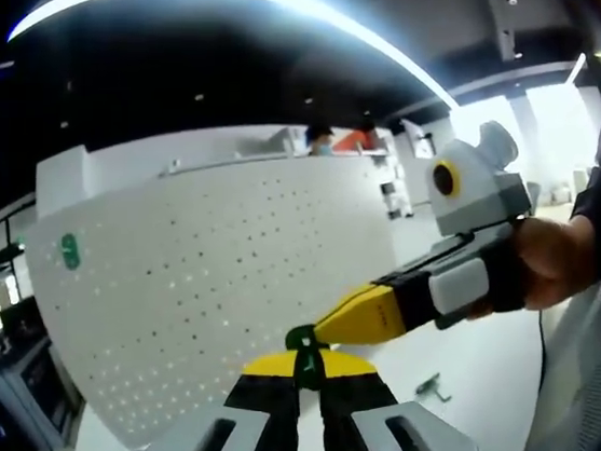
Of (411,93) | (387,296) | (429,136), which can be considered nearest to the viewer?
(387,296)

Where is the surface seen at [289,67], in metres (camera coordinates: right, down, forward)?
(-0.139, -1.920, 2.302)

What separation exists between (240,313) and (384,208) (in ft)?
1.385

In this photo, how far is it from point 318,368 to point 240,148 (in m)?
3.114

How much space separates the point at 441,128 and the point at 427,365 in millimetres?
5828

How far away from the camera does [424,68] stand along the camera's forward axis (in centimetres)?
272.6

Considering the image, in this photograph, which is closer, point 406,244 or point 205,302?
point 205,302

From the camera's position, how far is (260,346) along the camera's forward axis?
31.5 centimetres

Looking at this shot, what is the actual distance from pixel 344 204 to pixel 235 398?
0.433 meters

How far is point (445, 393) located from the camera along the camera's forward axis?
0.634 ft

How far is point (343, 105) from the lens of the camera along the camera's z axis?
3480 millimetres

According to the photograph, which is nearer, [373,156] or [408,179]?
[373,156]

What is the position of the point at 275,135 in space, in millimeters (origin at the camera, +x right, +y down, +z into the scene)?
(-338, -1226, 2945)

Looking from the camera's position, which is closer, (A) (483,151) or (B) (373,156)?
(A) (483,151)

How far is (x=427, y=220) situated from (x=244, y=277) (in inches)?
58.44

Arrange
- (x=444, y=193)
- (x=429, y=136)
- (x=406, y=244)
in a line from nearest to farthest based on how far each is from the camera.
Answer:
(x=444, y=193) < (x=406, y=244) < (x=429, y=136)

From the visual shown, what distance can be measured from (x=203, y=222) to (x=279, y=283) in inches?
5.89

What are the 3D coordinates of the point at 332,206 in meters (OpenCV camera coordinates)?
(0.062, -0.037, 0.441)

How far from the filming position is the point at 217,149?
271.7cm

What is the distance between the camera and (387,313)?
0.101 metres

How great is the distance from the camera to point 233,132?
2.867 m

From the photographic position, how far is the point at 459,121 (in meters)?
4.000

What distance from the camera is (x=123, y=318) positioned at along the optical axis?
207mm
